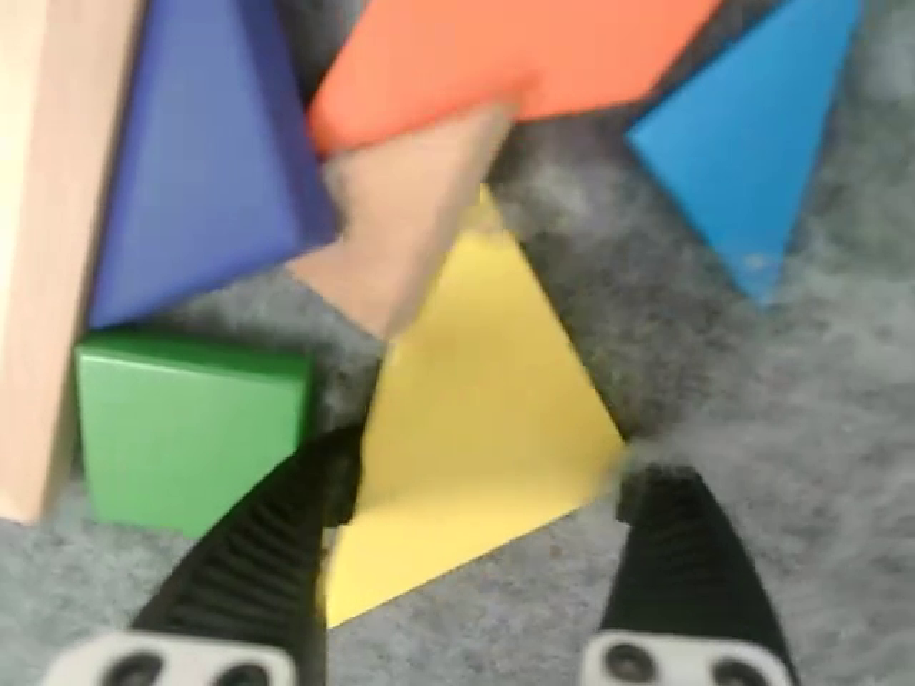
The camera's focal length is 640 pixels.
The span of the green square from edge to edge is 0.035 m.
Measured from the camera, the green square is 0.108 m away.
